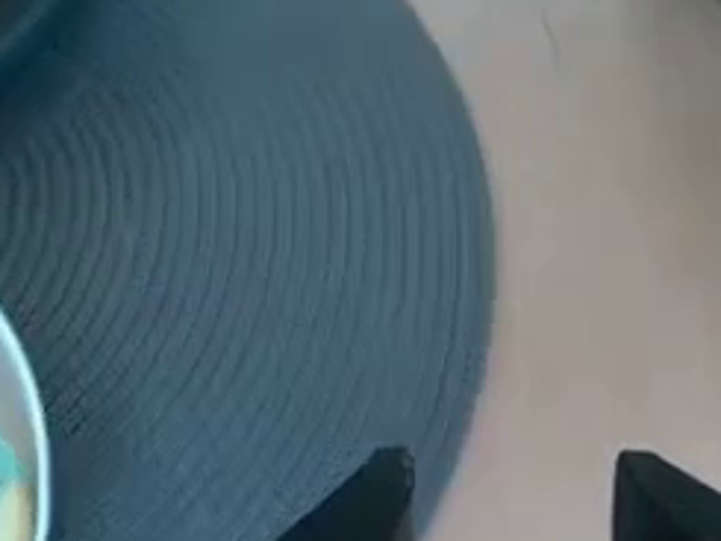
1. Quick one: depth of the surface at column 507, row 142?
30.0 cm
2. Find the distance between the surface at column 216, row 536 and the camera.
23.5 cm
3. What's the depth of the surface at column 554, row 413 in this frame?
25.3 cm
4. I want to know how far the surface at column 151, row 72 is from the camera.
31.4 cm
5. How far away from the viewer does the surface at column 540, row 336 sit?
26.5 cm
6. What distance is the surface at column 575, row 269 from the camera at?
27.6 cm
